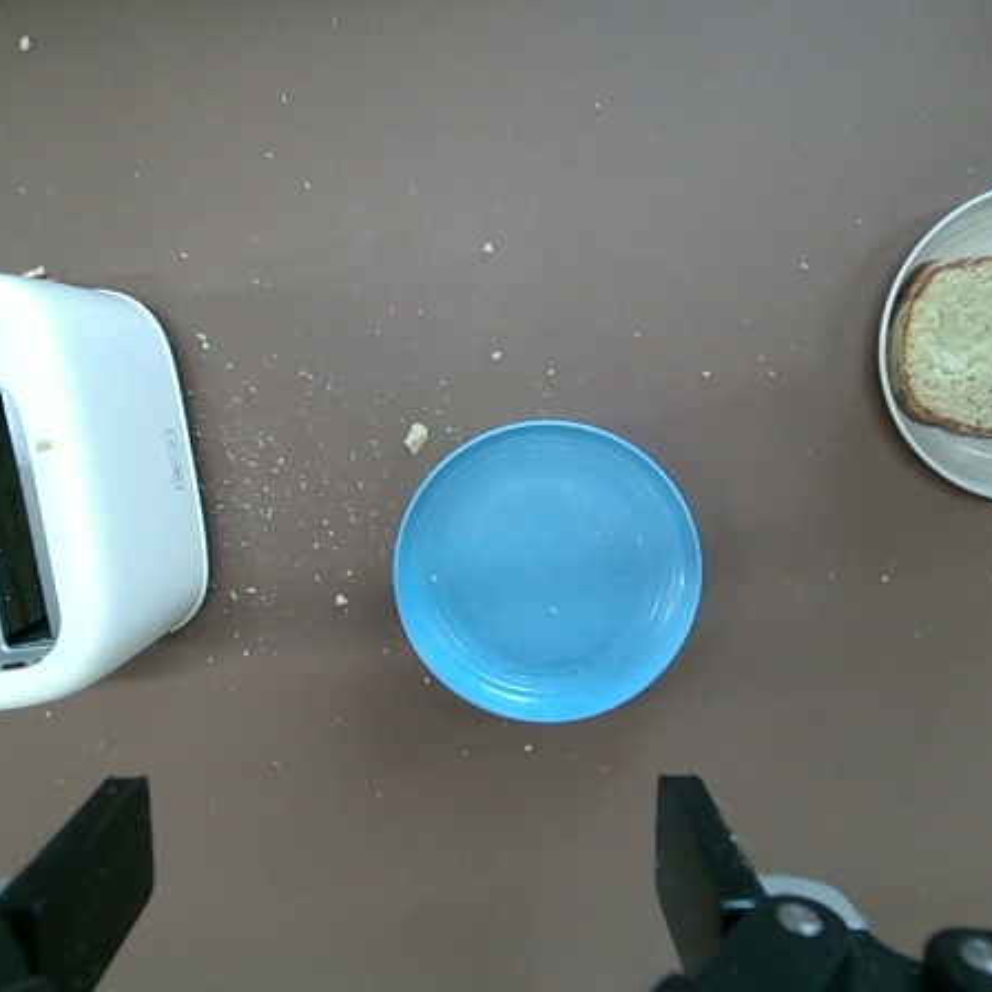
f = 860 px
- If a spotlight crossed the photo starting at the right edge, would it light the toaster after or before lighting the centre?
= after
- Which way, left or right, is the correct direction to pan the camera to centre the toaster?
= left
